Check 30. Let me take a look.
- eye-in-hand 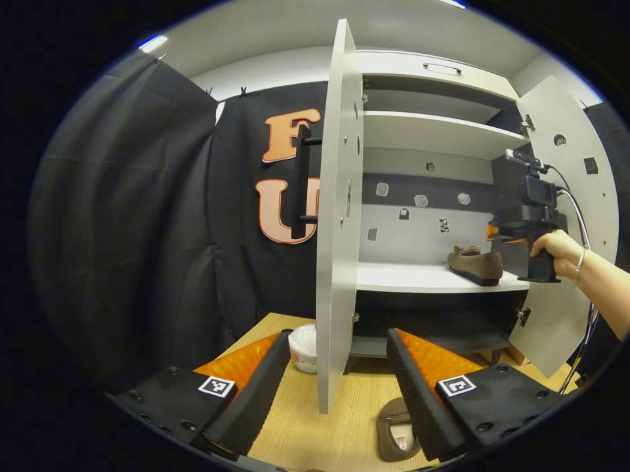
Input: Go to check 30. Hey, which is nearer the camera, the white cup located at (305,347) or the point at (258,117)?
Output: the white cup located at (305,347)
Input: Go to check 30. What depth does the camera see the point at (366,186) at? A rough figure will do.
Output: around 28 inches
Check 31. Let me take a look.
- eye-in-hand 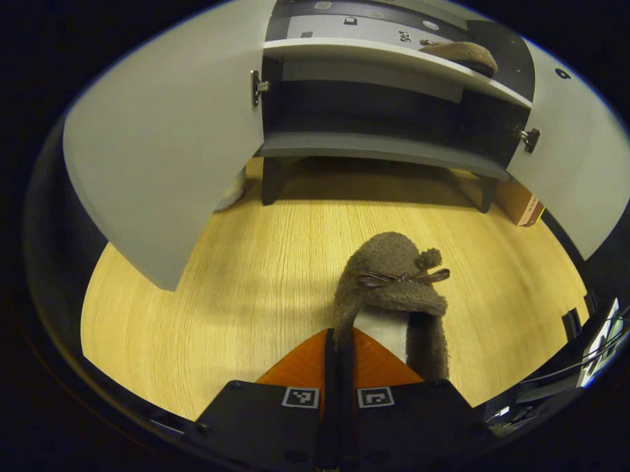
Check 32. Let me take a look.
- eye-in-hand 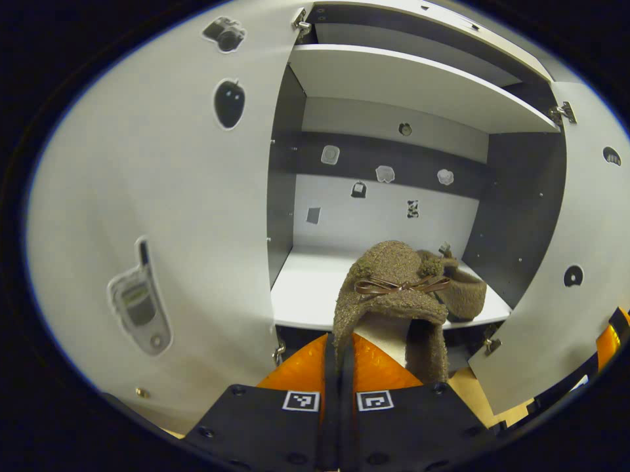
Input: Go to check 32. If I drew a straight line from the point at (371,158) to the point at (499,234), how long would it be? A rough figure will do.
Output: around 16 inches
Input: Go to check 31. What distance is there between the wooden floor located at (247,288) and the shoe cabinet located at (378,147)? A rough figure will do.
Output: around 12 inches
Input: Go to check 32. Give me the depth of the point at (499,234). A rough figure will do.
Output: around 15 inches
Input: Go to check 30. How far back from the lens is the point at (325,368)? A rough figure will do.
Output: around 8 inches
